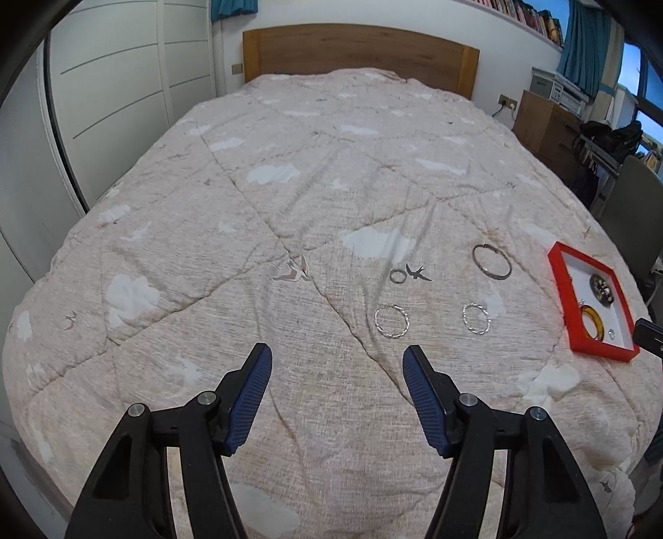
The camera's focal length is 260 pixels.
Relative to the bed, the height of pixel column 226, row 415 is 6.1 in.
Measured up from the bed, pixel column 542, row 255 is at 0.0 in.
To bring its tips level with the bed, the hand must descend 4.3 in.
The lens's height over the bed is 9.2 in.
